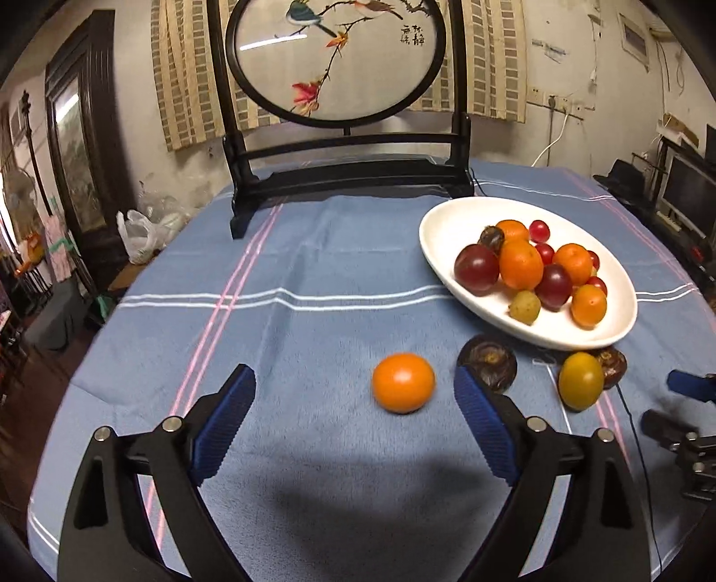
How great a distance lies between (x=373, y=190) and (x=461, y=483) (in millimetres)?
424

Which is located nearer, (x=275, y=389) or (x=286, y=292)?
(x=275, y=389)

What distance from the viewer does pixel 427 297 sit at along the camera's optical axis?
0.240 m

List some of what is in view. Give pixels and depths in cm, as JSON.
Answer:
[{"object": "white bag", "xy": [139, 233], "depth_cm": 83.1}, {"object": "black stand", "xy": [340, 58], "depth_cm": 26.9}, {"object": "dark brown fruit", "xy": [488, 370], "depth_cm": 15.8}, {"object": "yellow-green fruit", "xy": [581, 381], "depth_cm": 13.1}, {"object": "white plate", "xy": [448, 233], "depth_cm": 29.5}]

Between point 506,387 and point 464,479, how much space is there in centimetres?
6.5

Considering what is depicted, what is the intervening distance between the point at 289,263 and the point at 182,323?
13.2cm

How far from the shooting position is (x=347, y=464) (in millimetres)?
141

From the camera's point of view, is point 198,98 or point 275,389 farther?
point 198,98

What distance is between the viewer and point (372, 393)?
6.97 inches

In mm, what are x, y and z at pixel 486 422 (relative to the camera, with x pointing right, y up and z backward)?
(46, -44, -80)

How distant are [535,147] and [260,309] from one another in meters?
1.252

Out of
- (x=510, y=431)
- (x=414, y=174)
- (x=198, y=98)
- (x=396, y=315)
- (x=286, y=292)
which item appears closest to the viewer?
(x=510, y=431)

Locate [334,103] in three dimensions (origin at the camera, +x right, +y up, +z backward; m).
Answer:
(-0.027, 0.265, -0.313)

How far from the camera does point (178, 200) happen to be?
3.688ft

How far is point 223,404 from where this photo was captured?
3.20 inches

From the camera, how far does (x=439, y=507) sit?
115 millimetres

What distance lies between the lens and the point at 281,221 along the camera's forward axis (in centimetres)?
37.3

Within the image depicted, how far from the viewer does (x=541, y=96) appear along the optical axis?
716 millimetres
